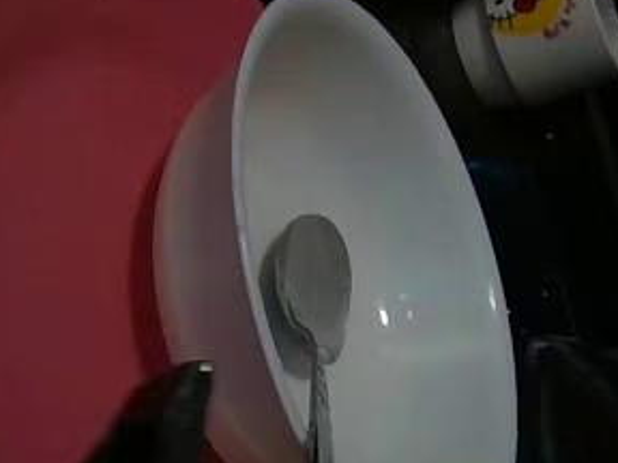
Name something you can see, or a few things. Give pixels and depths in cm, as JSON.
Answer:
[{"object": "spoon", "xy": [314, 333], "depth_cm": 23.8}]

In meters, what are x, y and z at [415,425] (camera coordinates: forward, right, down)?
(0.257, 0.031, 0.058)

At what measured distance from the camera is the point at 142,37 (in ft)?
0.742

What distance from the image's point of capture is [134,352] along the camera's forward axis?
0.643ft

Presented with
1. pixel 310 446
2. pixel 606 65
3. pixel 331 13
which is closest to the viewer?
pixel 310 446

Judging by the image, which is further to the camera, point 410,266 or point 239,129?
point 410,266

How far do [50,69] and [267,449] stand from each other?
9.8 cm

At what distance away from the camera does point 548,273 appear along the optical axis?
556mm

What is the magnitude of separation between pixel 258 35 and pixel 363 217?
0.094m

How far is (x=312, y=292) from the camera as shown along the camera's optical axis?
242 mm

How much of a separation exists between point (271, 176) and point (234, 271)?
0.271ft

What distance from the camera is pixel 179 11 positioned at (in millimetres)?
239

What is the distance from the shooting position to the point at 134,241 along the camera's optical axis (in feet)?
0.681

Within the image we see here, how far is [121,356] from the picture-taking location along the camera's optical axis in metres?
0.192

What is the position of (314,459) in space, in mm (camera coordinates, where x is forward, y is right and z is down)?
(168, 1, 44)

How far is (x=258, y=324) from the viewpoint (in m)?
0.168

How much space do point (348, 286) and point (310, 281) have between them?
0.068ft

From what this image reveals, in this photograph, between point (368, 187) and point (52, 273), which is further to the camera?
point (368, 187)
